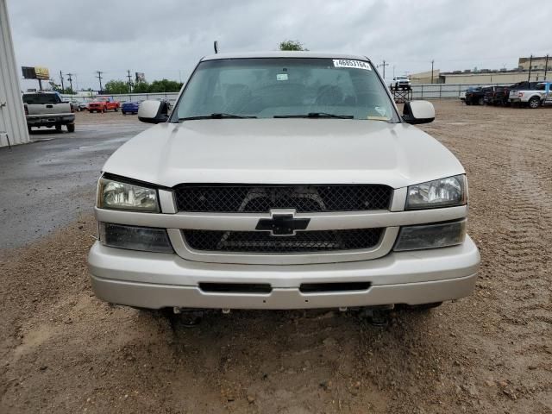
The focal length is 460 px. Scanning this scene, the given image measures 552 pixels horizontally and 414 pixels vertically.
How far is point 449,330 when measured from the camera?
2947mm

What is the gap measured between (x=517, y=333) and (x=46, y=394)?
2.77 metres

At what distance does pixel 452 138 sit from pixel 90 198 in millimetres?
10791

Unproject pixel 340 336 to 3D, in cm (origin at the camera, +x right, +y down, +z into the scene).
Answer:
(40, 81, 285)

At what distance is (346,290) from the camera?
2174mm

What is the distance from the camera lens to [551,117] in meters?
20.5

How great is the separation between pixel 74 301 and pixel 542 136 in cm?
1386

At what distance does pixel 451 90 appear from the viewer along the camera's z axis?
2260 inches

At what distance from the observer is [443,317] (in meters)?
3.11

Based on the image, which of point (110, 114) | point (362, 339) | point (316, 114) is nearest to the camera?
point (362, 339)

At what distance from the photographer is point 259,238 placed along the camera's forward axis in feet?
7.38

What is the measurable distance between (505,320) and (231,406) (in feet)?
6.32

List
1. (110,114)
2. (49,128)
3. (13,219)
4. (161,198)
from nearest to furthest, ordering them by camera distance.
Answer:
1. (161,198)
2. (13,219)
3. (49,128)
4. (110,114)

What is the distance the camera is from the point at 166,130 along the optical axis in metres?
3.05

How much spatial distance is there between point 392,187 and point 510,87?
110ft

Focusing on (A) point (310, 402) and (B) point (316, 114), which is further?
(B) point (316, 114)

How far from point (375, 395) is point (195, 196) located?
1363 mm

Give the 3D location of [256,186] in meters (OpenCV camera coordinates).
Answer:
(-0.09, -0.10, 2.16)

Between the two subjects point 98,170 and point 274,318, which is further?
point 98,170

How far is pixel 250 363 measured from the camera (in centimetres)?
262

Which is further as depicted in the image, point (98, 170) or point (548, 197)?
point (98, 170)

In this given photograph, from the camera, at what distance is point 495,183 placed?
720 cm

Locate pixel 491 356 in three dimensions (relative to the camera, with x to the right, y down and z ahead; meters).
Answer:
(1.25, 0.87, 2.66)
